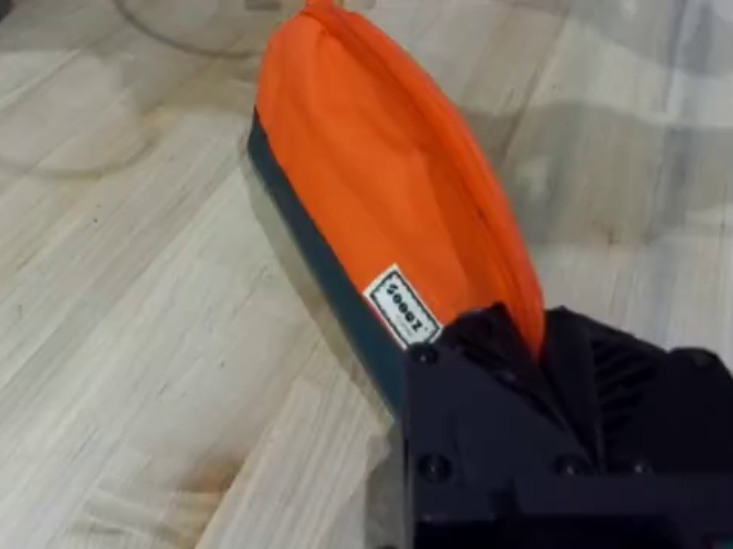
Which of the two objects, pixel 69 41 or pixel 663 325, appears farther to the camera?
pixel 69 41

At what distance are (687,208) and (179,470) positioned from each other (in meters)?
0.31

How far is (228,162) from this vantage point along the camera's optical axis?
1.046ft

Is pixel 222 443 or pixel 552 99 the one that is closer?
pixel 222 443

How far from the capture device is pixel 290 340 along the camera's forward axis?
0.26m

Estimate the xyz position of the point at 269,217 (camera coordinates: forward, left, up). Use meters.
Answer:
(0.299, 0.051, 0.030)

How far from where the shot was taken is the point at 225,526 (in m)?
0.21

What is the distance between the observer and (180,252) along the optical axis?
282 millimetres

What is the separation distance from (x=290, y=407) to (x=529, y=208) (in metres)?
0.18

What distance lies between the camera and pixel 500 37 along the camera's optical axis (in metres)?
0.42

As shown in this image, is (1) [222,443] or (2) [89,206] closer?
(1) [222,443]

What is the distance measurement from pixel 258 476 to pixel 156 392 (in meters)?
0.06

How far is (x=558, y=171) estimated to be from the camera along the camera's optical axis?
1.109ft

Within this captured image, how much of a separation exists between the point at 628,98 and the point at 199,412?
348mm

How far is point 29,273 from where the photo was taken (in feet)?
0.88

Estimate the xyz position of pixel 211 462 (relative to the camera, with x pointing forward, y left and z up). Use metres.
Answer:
(0.225, 0.062, -0.075)

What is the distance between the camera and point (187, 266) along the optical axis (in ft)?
0.91

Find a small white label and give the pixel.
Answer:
(402, 310)
